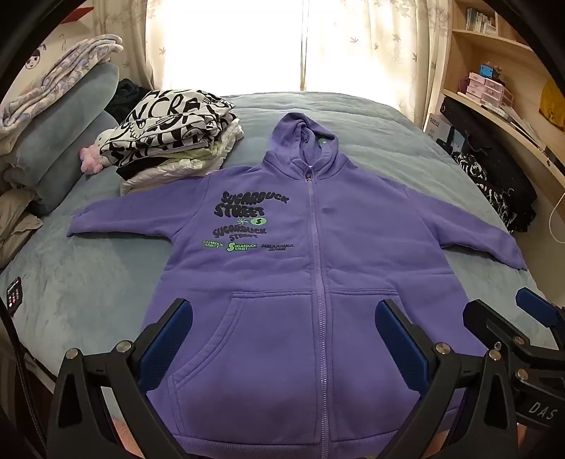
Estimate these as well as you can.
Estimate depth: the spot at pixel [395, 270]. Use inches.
11.8 inches from the camera.

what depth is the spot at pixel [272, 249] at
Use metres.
That's 0.327 metres.

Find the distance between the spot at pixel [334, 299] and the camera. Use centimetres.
Approximately 26.0 centimetres.

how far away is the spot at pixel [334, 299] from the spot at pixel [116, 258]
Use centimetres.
Roughly 37.4 centimetres.

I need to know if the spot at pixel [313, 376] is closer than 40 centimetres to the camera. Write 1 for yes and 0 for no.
1

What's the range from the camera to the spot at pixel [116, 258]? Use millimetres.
It's roughly 309 millimetres from the lens.

